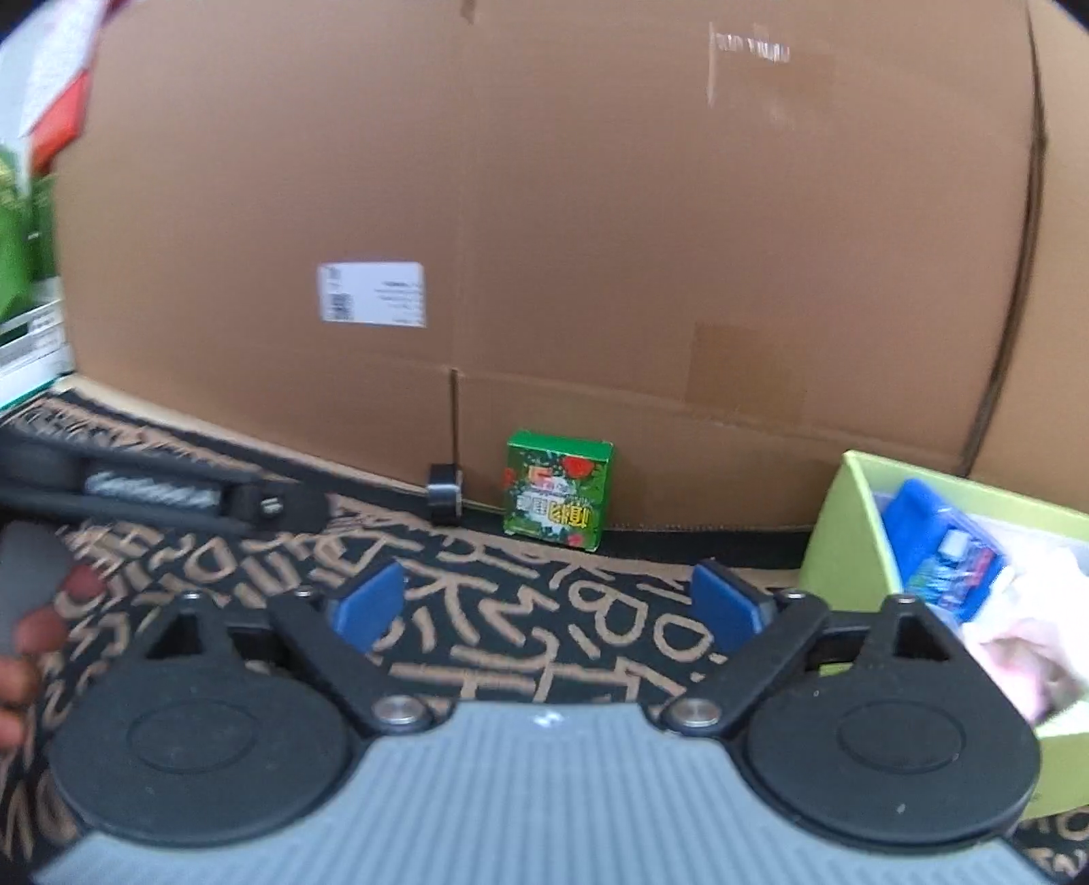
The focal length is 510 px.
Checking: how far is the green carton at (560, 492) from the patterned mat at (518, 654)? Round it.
10 centimeters
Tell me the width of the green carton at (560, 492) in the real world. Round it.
6 centimeters
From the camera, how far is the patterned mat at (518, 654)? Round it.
25 centimeters
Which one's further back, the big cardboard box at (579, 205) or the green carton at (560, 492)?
the green carton
